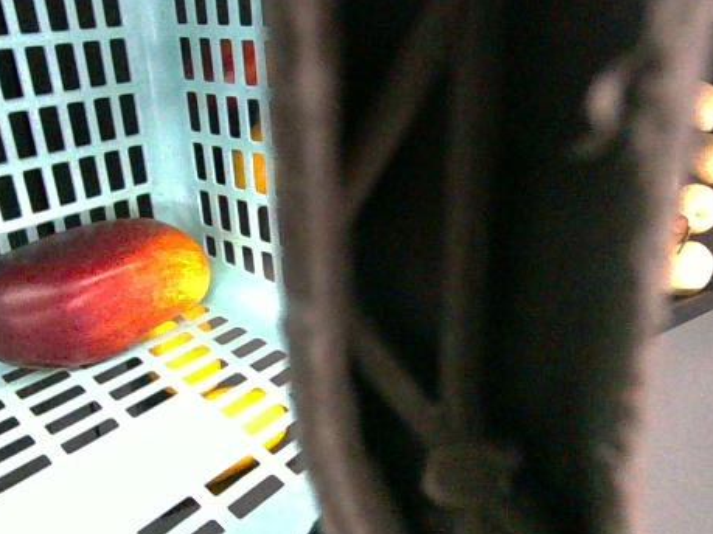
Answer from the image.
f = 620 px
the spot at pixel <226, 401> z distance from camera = 27.2 cm
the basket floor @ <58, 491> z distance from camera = 23.3 cm
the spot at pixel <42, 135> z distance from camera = 27.9 cm
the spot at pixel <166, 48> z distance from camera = 29.2 cm
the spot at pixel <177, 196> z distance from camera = 32.5 cm
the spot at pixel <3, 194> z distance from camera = 27.8 cm
